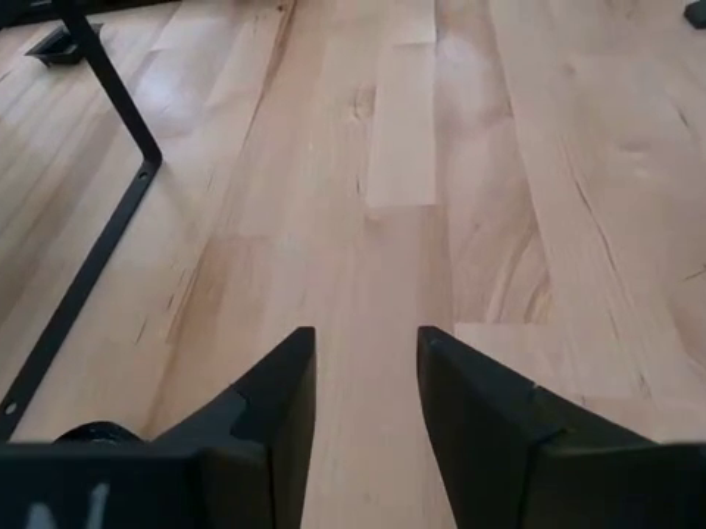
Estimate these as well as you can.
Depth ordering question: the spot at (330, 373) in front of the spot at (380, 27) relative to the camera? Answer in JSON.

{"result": true}

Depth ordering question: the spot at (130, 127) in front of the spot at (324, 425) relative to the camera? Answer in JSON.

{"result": false}

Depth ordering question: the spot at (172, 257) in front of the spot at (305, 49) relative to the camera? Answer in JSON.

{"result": true}

